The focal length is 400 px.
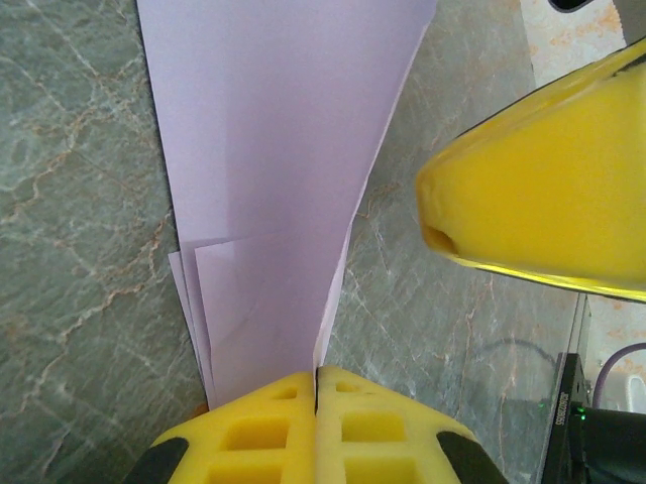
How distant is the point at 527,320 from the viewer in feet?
0.982

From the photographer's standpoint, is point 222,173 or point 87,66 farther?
point 222,173

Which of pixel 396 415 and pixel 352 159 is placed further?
pixel 352 159

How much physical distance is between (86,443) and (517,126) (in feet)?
0.289

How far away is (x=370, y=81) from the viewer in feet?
0.518

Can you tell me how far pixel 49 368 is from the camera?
0.062 metres

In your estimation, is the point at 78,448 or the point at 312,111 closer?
the point at 78,448

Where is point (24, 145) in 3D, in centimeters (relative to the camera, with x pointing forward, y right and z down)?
(6.4, -4.8, -1.6)

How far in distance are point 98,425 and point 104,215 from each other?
0.036 meters

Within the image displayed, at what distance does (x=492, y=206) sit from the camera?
0.218 ft

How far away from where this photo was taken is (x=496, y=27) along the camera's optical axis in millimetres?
347

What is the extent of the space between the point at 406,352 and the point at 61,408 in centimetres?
11.6

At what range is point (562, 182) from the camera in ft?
0.203

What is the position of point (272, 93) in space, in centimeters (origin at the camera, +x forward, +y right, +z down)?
(10.9, -1.3, -4.1)

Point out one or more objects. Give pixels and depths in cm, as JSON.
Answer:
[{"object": "marbled table", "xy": [71, 202], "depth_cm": 6.8}]

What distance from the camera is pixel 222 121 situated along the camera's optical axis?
0.310 ft

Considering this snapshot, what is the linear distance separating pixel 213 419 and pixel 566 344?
0.451m

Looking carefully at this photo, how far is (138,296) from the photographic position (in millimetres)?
75
